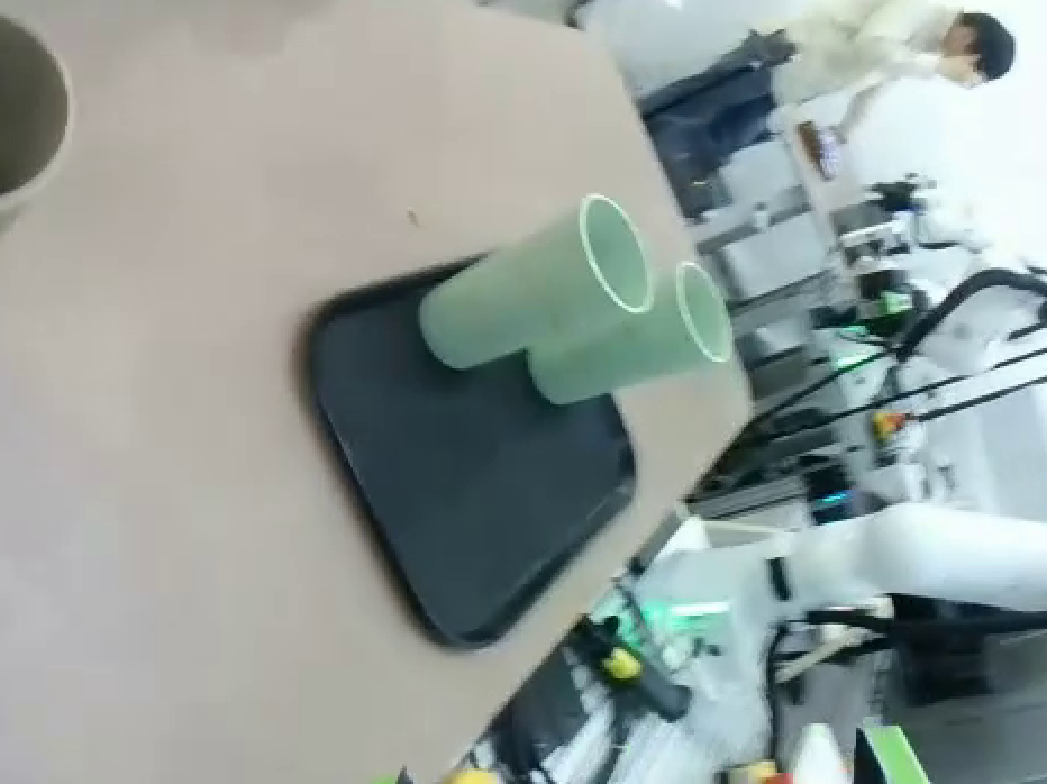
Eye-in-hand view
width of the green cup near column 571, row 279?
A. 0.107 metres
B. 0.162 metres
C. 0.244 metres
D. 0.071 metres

D

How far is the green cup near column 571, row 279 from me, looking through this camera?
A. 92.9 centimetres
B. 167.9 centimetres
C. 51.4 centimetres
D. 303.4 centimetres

C

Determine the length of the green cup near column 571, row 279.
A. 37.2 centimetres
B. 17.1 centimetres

B

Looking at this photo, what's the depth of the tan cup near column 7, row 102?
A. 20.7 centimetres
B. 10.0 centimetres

A

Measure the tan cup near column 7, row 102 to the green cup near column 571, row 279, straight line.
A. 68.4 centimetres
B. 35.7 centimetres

B

